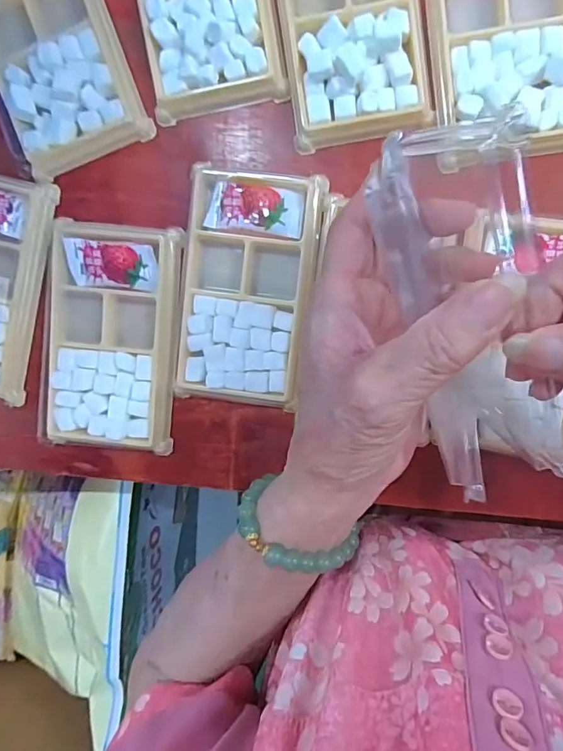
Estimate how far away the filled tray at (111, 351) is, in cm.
27.9
